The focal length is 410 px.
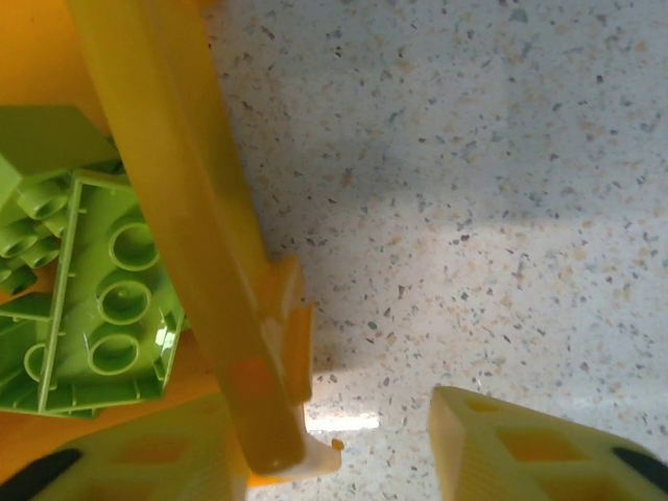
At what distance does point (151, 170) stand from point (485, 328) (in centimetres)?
12.1

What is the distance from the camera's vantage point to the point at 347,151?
0.132 metres

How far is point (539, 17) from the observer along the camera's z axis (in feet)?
0.402

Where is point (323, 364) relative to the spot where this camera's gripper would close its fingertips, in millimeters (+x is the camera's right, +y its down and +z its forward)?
(-6, 5, 54)

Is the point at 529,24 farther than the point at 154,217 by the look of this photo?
Yes

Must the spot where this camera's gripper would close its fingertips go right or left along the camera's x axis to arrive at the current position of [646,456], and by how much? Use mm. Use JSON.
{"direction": "right", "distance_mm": 45}

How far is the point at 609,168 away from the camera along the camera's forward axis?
131 millimetres

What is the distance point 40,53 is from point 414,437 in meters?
0.179

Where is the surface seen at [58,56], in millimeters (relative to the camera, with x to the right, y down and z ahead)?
(-85, -61, 124)

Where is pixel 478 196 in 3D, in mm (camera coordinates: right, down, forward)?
(47, -19, 134)

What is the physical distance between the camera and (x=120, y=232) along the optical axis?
4.02 inches

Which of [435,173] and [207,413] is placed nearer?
[207,413]

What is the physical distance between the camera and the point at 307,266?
0.458ft

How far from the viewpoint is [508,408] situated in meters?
0.076

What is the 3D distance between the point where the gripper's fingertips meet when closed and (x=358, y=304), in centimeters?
5.2

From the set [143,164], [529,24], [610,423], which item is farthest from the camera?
[610,423]

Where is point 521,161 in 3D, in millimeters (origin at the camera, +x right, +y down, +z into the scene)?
(60, -30, 131)

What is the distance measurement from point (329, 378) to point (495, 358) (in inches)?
2.35

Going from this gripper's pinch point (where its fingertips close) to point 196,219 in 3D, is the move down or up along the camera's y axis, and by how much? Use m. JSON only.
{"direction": "up", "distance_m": 0.040}

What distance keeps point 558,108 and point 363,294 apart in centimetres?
8.7

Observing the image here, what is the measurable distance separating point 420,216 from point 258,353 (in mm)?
83

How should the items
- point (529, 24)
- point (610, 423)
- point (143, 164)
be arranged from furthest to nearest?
point (610, 423) → point (529, 24) → point (143, 164)

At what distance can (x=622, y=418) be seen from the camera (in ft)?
0.489

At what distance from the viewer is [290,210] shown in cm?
13.6

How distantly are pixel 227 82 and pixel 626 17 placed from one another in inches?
4.86

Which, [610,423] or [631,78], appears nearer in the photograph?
[631,78]

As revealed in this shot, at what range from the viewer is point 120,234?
10.3cm
